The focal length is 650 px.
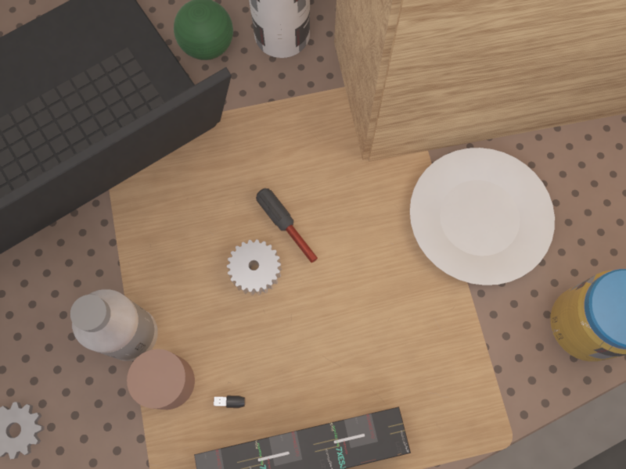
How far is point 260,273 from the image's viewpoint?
66.6cm

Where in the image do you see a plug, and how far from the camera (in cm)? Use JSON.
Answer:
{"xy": [230, 401], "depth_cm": 64.0}

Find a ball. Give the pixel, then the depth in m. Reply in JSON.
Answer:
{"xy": [203, 29], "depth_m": 0.704}

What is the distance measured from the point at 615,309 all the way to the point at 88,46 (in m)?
0.626

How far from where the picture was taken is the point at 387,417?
612 millimetres

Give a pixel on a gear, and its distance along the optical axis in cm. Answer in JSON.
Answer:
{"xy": [250, 259], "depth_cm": 67.0}

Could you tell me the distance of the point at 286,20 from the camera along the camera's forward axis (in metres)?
0.689

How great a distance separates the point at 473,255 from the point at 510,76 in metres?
0.193

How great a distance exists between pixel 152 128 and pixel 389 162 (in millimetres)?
286

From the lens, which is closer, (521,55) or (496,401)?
(521,55)

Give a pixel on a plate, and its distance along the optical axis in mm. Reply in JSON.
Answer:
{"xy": [482, 216], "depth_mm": 703}

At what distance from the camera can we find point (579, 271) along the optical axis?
69.1 centimetres

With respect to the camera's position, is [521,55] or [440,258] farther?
[440,258]

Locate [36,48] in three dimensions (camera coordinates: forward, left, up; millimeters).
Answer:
(752, 320, 216)

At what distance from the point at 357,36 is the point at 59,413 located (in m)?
0.471

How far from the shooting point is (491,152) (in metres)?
0.713

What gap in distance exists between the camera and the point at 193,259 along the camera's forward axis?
69.3cm

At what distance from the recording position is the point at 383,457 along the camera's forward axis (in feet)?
1.975

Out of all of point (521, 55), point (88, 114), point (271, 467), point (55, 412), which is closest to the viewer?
point (521, 55)

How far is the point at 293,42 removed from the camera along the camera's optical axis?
733 mm

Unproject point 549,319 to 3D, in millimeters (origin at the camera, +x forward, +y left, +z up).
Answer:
(676, -246, -88)
